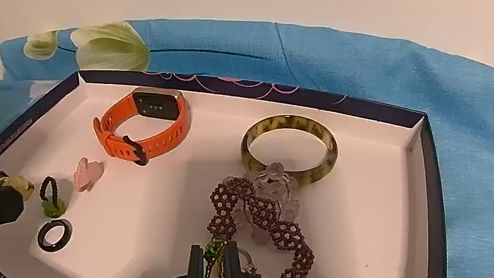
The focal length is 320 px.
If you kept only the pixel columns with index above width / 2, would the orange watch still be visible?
no

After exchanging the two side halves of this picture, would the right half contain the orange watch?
yes

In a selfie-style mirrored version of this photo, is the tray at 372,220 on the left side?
yes

